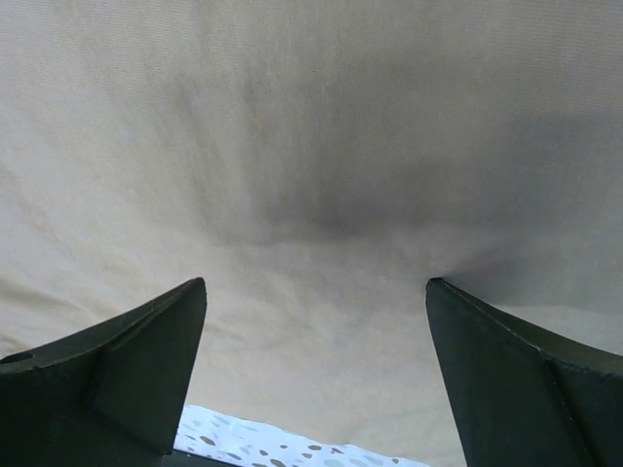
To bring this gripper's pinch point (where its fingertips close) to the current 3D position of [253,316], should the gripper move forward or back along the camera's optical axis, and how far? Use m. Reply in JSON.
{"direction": "forward", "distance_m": 0.049}

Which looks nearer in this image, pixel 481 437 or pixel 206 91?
pixel 481 437

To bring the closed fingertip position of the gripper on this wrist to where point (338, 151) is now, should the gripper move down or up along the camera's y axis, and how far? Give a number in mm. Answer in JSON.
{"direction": "up", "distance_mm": 46}

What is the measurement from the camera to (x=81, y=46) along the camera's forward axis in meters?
0.122

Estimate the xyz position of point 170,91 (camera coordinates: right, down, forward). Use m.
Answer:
(-0.049, -0.048, 0.125)

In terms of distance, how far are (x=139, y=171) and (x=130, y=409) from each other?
96 millimetres

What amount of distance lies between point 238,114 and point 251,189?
0.029 meters

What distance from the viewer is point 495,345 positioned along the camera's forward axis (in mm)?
91

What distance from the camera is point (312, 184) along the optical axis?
134mm

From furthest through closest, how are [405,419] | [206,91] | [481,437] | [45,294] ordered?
[45,294] → [405,419] → [206,91] → [481,437]

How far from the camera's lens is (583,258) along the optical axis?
123 millimetres

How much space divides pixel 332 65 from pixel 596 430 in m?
0.099

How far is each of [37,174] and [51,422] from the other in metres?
0.149

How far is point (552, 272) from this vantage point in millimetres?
130

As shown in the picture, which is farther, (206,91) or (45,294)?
(45,294)

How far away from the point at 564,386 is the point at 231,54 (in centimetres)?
11.4

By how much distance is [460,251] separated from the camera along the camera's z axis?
13.5 cm

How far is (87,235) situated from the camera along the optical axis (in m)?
0.192

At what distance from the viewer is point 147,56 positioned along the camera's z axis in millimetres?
118

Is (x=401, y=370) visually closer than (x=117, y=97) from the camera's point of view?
No

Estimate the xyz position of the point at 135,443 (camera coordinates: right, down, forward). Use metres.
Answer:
(-0.044, 0.049, 0.092)

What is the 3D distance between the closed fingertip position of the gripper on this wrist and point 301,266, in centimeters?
1.6

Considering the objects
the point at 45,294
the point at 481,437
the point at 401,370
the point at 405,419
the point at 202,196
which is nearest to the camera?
the point at 481,437

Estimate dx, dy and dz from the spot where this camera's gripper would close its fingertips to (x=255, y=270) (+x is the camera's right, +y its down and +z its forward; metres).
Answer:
(-0.027, -0.004, 0.024)

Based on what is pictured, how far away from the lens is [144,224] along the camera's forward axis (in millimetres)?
173

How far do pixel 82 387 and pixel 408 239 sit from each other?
0.346ft

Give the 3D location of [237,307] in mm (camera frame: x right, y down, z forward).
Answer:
(-42, 35, 197)
